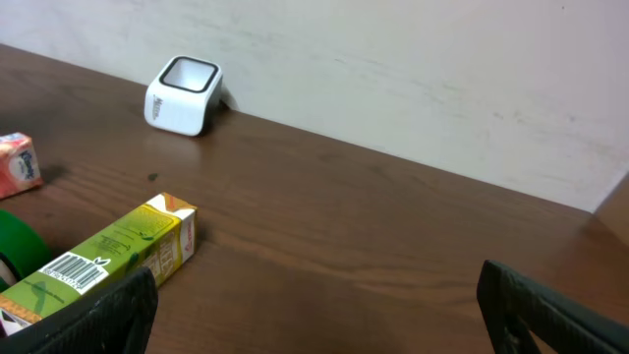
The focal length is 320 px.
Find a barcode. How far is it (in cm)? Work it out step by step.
Pixel: (73, 269)
Edge pixels: (67, 284), (82, 256)
Size in the image = sqrt((82 - 67)**2 + (284 - 256)**2) = 32 px
Physical size ~ 1.9 cm
Depth = focal length * physical size / size in the image = 320 * 1.9 / 32 = 19.0 cm
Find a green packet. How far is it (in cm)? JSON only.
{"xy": [149, 240], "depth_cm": 23.1}
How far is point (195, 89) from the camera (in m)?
0.488
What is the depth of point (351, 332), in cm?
27.4
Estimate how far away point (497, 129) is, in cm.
58.6
